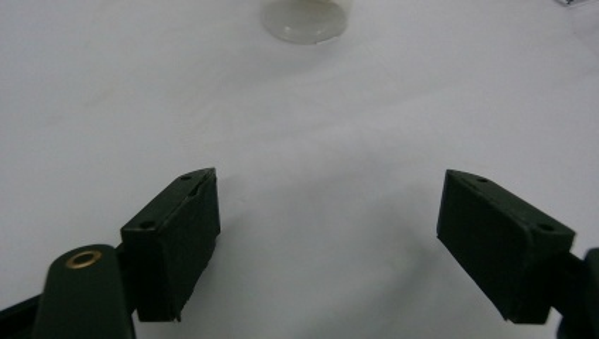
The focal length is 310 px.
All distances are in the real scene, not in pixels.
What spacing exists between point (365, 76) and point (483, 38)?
0.082 meters

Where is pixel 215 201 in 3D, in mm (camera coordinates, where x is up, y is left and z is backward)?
(-9, 25, -92)

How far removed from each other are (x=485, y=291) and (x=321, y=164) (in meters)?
0.072

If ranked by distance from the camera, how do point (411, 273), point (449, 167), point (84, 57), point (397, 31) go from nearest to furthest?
point (411, 273) → point (449, 167) → point (84, 57) → point (397, 31)

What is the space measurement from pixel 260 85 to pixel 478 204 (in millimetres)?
109

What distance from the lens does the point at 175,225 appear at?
2.66 inches

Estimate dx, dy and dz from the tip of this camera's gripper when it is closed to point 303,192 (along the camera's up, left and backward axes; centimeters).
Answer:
(-0.2, 0.8, -0.7)

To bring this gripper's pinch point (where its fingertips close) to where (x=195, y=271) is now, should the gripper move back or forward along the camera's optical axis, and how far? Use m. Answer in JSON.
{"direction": "back", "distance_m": 0.036}

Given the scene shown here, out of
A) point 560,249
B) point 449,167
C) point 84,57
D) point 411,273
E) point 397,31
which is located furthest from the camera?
point 397,31

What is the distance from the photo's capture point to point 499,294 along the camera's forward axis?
0.070 meters

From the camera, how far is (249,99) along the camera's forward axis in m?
0.144

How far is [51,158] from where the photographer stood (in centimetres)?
12.3

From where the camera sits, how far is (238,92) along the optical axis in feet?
0.480

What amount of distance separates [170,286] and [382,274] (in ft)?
0.231

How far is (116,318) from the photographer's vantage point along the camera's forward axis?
46 mm

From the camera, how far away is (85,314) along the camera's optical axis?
0.047m

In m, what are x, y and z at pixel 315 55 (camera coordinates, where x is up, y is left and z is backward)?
(0.060, -0.008, -0.162)

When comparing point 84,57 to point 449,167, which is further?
point 84,57

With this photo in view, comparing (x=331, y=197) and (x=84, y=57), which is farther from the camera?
(x=84, y=57)

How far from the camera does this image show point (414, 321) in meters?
0.099

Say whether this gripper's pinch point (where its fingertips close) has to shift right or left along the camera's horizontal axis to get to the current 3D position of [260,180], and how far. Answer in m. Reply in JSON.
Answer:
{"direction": "left", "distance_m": 0.025}

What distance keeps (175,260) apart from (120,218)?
59 millimetres

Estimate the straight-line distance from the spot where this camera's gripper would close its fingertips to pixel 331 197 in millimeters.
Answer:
8

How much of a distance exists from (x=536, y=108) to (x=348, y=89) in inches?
3.67

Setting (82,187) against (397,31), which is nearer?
(82,187)

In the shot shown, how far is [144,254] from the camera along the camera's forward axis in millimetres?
62

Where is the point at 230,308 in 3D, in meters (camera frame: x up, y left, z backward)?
(-0.045, 0.022, -0.098)
